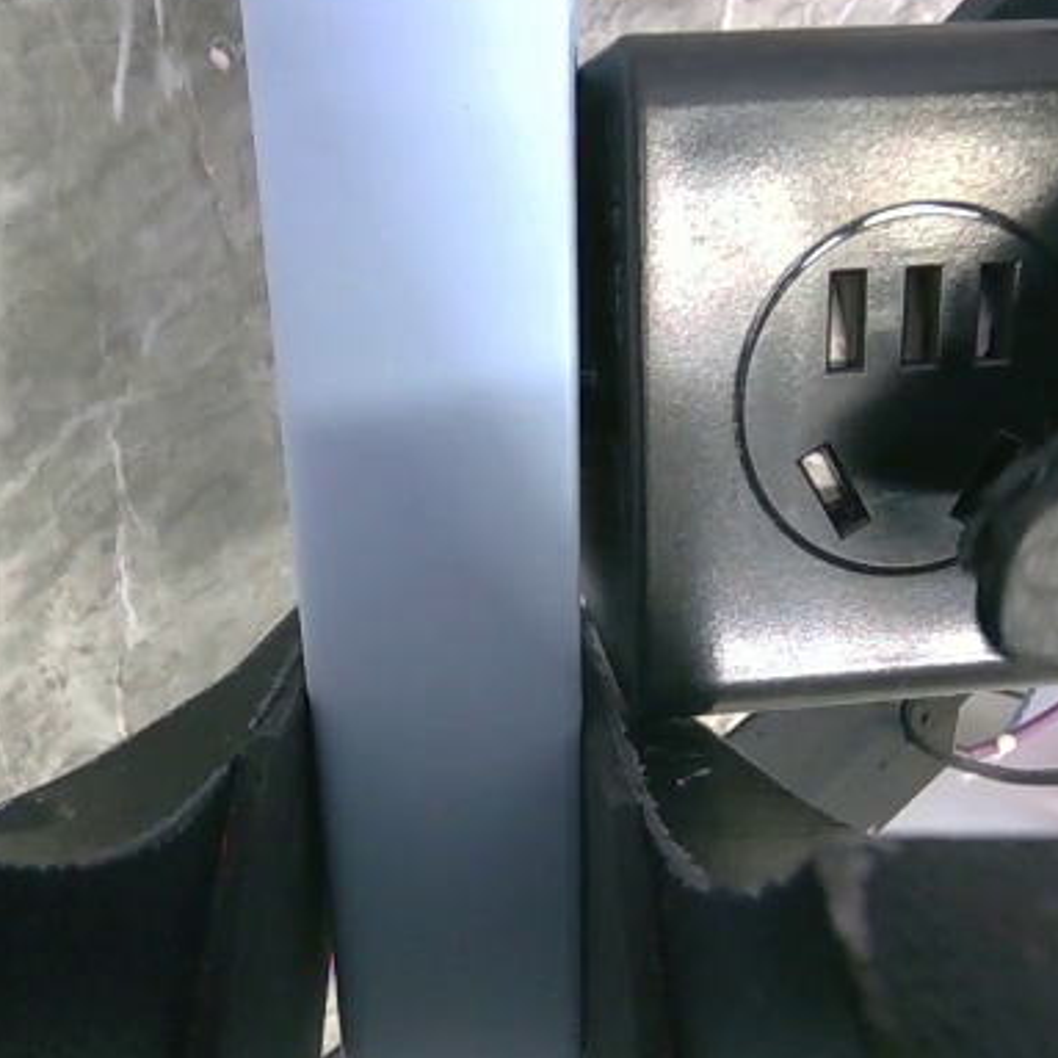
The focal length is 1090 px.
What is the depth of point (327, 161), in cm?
8.7
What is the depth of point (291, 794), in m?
0.104
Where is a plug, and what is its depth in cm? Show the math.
Pixel: (418, 379)
Opposite edges: (287, 494), (574, 481)
Size in the image = √((574 - 287)² + (494 - 481)²) = 287 px
True size ≈ 2.5 cm
Depth = focal length × true size / size in the image = 1090 × 2.5 / 287 = 9.5 cm
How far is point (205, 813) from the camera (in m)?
0.079
